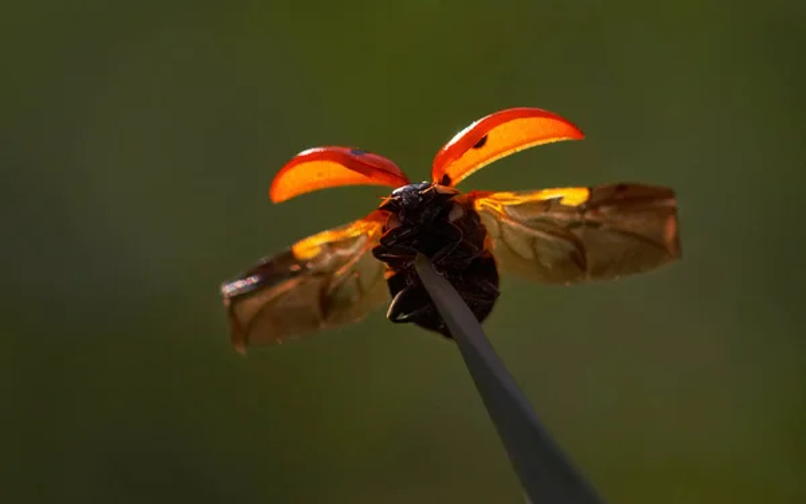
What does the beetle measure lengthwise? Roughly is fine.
2 cm
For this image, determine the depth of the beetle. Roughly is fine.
5 cm
